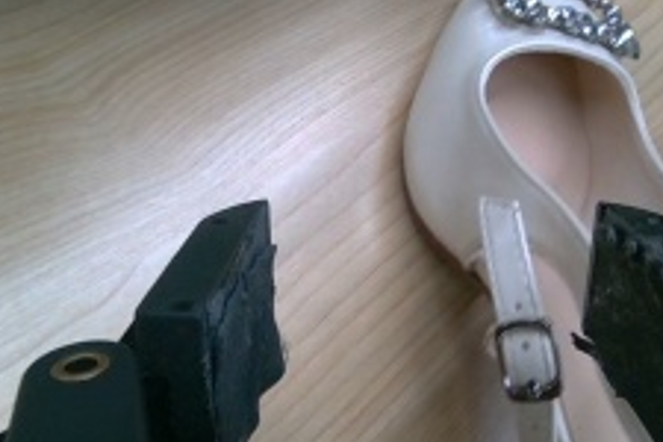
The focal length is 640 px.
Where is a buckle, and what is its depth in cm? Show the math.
Position in the image: (531, 381)
Opposite edges: (519, 319), (538, 402)
Size in the image = sqrt((538 - 519)^2 + (402 - 319)^2) = 85 px
Real size: about 1.5 cm
Distance = focal length * real size / size in the image = 640 * 1.5 / 85 = 11.3 cm
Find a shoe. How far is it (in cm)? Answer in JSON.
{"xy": [534, 72], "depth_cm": 22.6}
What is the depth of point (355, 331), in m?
0.192
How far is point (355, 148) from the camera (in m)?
0.214
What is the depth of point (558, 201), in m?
0.170
